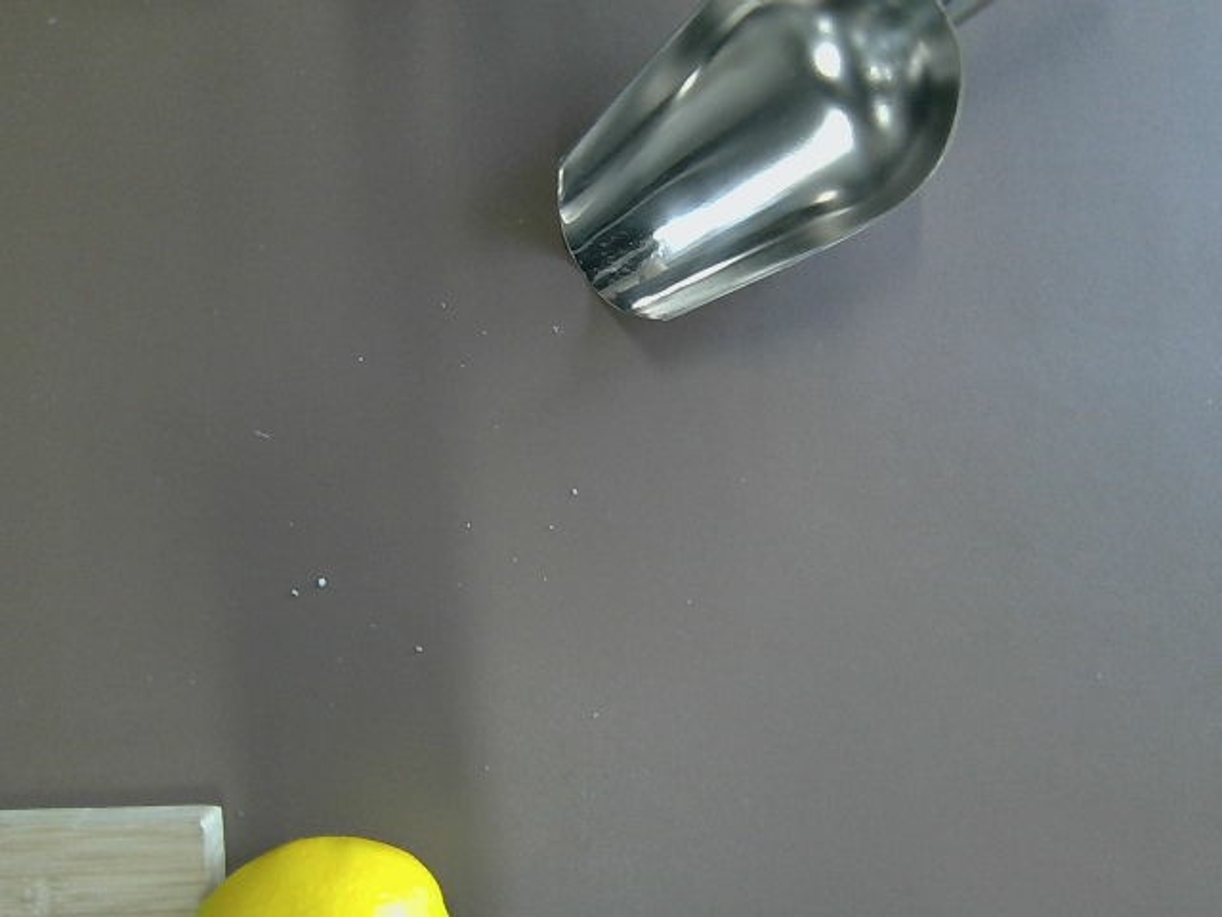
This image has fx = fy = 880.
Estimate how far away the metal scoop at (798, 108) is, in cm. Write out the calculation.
Actual size ≈ 14.8 cm
Opposite edges: (562, 220), (952, 36)
Apparent size = sqrt((952 - 562)^2 + (220 - 36)^2) = 431 px
Depth = focal length * actual size / apparent size = 880 * 14.8 / 431 = 30.2 cm
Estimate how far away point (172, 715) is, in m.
0.342
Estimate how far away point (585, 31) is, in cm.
34.1
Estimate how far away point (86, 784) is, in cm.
34.2
